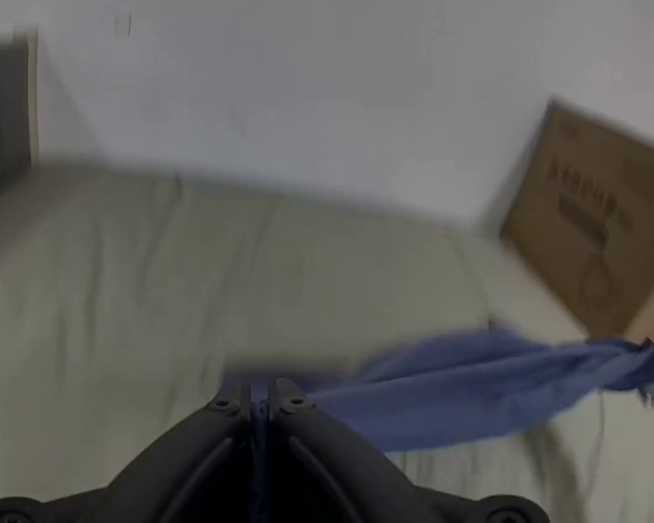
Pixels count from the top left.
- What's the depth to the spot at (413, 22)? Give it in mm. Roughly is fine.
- 757 mm
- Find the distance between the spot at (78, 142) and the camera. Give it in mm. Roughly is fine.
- 762 mm
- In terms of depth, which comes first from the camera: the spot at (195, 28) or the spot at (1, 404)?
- The spot at (1, 404)
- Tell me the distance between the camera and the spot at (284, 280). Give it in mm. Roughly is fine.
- 550 mm
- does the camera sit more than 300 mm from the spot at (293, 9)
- Yes
